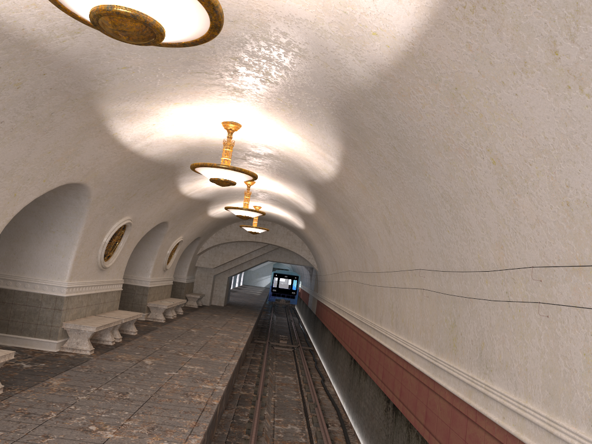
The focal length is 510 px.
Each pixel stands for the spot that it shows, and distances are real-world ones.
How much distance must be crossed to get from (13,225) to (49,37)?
5.69 metres

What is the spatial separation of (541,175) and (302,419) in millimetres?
9318

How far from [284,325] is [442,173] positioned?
26.7 meters

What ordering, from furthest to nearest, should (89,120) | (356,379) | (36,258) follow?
(356,379) → (36,258) → (89,120)

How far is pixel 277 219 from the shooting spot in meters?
20.0

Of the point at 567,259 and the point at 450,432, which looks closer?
the point at 567,259

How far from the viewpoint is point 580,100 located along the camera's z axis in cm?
242

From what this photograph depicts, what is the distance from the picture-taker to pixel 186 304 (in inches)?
841

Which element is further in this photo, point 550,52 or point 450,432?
point 450,432

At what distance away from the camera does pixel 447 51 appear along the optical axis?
10.3 feet

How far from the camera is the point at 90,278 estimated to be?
1027cm

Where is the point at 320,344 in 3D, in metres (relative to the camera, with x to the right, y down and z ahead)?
(0.94, 4.68, 19.55)

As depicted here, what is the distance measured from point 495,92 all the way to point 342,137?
319 centimetres

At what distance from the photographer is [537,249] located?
333 cm

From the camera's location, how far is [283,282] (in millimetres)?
38411

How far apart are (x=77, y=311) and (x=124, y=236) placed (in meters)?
2.12

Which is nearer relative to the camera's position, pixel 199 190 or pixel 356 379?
pixel 356 379

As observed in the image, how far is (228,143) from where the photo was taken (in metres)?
7.63

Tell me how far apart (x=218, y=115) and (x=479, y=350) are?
4729 millimetres

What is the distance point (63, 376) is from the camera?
7.44 metres

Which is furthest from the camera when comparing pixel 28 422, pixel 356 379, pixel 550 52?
pixel 356 379

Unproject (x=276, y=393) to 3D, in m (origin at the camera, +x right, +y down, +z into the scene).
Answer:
(-0.51, 4.37, 13.02)

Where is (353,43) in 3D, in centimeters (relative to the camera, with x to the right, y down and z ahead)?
(44, -137, 392)
